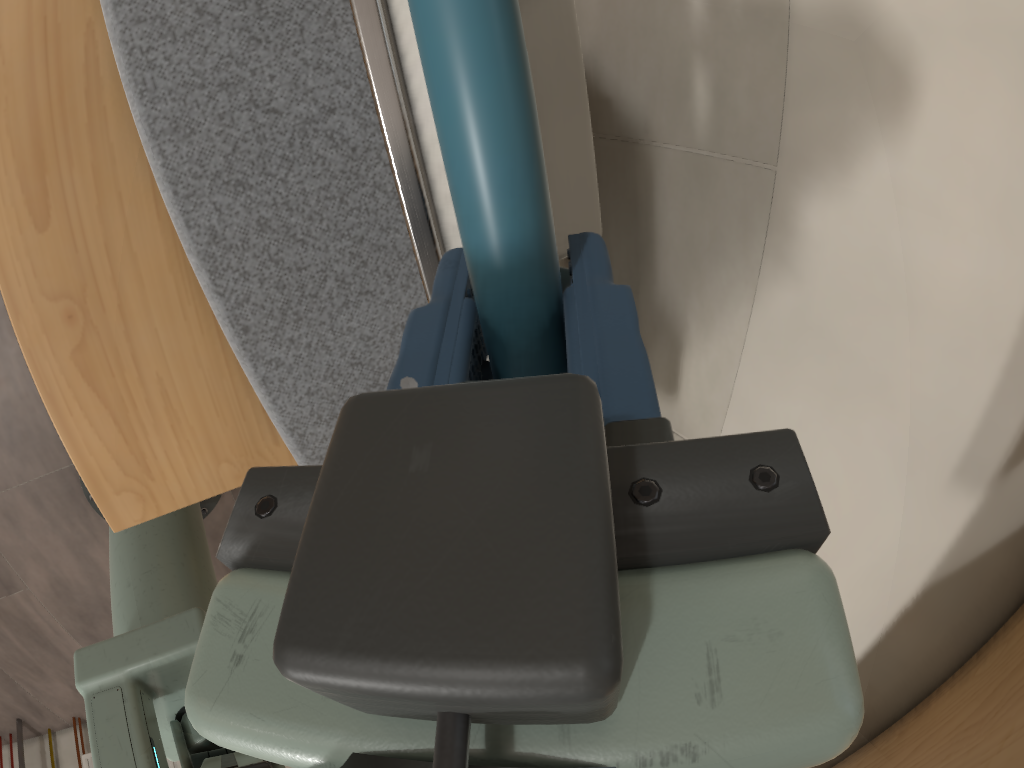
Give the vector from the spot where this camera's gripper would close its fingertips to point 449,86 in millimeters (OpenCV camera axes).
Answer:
(-17, -24, -69)

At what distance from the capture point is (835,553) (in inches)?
15.89

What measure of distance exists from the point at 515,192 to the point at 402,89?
78 mm

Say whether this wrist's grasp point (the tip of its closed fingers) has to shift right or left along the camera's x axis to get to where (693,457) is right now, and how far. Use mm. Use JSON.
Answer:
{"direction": "right", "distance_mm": 22}

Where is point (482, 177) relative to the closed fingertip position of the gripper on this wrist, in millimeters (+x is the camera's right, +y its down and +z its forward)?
(-11, -9, -58)

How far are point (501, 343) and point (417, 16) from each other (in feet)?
0.253

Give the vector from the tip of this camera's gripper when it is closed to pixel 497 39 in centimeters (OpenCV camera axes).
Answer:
(-0.7, -3.1, -7.5)

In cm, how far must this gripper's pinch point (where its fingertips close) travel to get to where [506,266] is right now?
4.7

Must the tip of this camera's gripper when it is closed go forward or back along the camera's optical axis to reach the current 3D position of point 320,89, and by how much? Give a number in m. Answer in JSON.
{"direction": "forward", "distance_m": 0.182}

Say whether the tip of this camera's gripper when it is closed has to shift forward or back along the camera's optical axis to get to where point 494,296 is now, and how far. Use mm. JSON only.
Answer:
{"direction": "back", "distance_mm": 40}

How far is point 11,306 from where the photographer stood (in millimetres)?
304

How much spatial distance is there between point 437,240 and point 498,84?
0.295 feet

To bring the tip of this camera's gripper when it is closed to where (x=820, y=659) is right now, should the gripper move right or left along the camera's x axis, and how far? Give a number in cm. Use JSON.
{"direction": "right", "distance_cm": 3.1}

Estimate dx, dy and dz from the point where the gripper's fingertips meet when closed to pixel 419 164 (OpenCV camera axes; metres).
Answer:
(-0.035, -0.040, 0.000)

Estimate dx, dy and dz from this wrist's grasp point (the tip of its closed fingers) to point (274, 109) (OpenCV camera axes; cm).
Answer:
(-18.9, -18.0, 16.9)

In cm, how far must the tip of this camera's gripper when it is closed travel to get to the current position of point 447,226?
3.6

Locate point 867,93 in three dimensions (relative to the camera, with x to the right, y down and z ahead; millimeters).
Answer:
(259, -212, 263)

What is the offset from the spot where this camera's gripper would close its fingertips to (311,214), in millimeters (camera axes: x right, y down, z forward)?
(-171, -108, 228)

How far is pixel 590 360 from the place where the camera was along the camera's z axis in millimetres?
104

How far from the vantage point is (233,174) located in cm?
32.8
